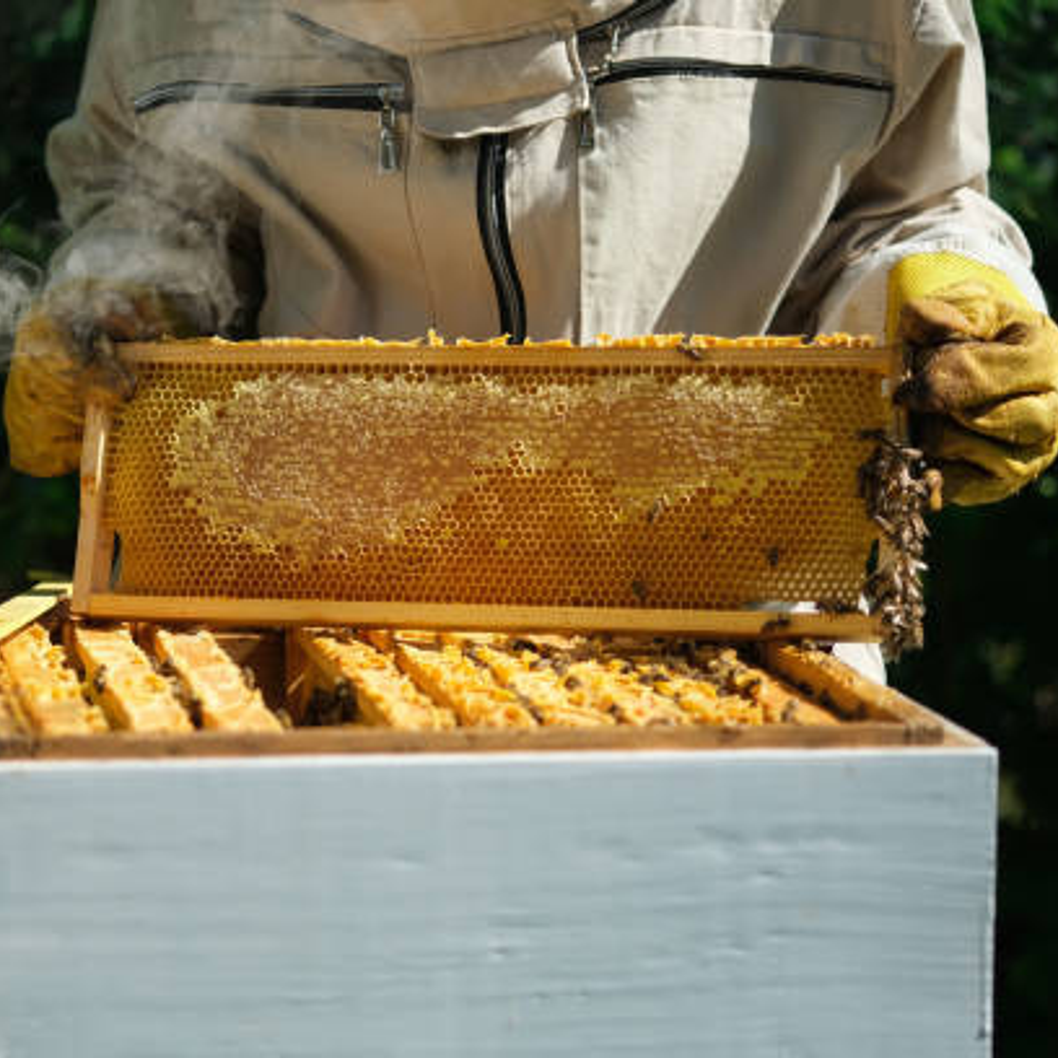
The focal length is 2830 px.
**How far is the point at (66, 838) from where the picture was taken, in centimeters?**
Roughly 127.9 cm

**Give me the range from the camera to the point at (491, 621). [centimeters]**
Roughly 154.3 cm

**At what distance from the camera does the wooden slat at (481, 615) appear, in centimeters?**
Roughly 154.5 cm

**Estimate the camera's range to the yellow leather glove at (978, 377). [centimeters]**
Roughly 150.2 cm

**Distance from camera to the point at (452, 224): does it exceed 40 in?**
Yes

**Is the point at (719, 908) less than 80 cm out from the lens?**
No

